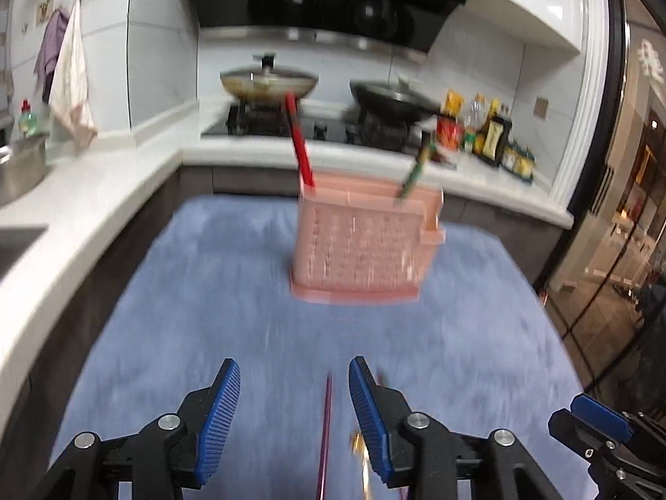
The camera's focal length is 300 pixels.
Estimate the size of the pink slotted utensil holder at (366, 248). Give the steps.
True size ≈ 16.2 cm
Edges: (363, 303), (376, 178)
Apparent size = √((376 − 363)² + (303 − 178)²) = 126 px
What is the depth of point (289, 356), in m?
0.320
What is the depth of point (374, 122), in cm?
87.3
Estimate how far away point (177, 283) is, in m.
0.384
